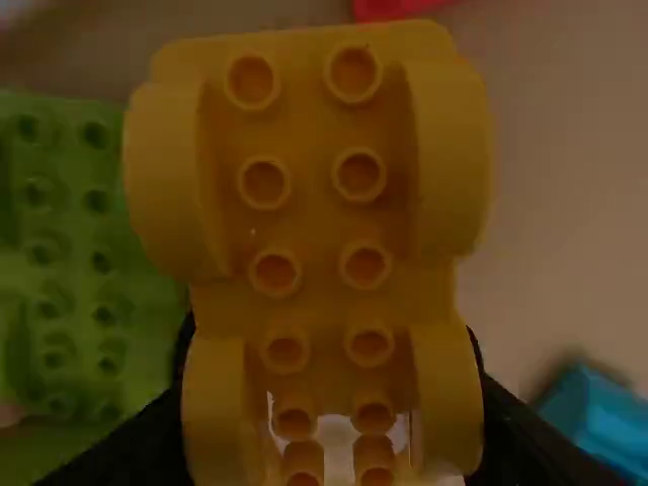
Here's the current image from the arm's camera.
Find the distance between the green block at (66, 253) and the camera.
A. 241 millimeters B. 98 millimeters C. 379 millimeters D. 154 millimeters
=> B
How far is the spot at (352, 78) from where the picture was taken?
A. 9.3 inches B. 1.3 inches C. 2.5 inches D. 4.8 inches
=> C
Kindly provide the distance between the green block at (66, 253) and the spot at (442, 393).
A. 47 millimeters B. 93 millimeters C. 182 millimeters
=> B
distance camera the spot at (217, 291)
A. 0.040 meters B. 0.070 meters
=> B
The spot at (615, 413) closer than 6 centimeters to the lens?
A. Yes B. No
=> B
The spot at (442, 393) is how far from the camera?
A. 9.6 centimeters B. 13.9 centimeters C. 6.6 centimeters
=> C
